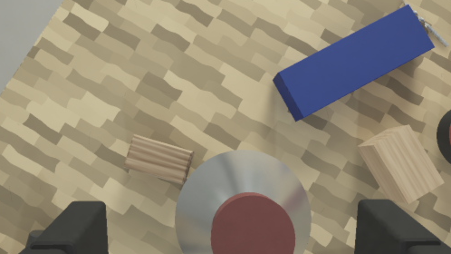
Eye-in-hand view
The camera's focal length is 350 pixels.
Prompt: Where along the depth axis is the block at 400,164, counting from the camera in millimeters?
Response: Close to 239 millimetres.

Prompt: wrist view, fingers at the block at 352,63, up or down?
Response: That's a move up.

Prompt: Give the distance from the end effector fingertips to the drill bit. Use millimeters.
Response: I estimate 267 millimetres.

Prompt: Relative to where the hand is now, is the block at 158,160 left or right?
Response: The block at 158,160? left.

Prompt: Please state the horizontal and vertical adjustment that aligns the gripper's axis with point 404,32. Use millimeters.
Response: It needs 135 millimetres to the right and 68 millimetres up.

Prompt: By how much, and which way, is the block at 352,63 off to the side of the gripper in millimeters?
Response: Around 96 millimetres to the right.

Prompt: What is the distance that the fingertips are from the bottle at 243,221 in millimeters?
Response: approx 28 millimetres

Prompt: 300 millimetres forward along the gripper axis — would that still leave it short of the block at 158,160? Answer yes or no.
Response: No.

